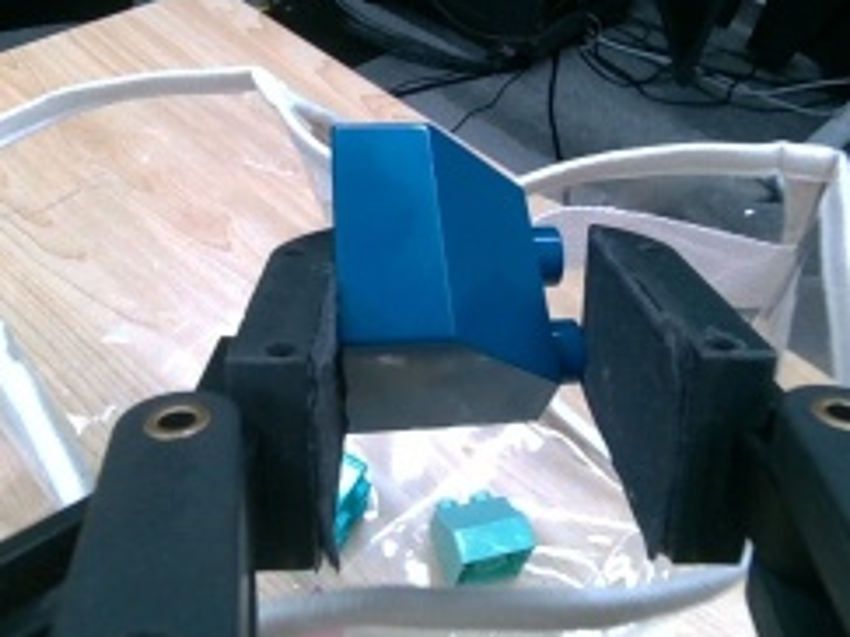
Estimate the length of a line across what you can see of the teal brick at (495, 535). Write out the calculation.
Physical span ≈ 3.9 cm
Endpoints: (435, 542), (533, 532)
Apparent span = √((533 - 435)² + (542 - 532)²) = 99 px
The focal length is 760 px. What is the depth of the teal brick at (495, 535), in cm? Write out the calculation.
Depth = focal length · physical span / apparent span = 760 · 3.9 / 99 = 29.9 cm
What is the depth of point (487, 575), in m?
0.30
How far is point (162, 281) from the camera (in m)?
0.40
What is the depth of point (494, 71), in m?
1.80
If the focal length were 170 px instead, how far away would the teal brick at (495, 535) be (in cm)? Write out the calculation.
Depth = focal length · physical span / apparent span = 170 · 3.9 / 99 = 6.7 cm
